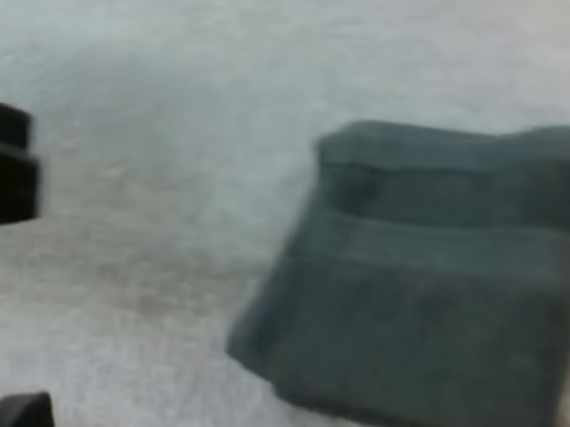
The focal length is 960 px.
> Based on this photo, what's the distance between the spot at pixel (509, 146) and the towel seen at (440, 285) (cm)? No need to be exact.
Around 8 centimetres.
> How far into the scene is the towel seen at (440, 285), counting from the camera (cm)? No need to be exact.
Around 44 centimetres.
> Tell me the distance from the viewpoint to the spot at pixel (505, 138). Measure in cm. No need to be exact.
Around 46 centimetres.
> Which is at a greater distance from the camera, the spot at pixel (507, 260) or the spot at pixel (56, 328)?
The spot at pixel (56, 328).
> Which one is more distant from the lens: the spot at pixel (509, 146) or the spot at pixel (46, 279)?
The spot at pixel (46, 279).
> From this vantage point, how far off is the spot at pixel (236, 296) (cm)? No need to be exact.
Around 48 centimetres.
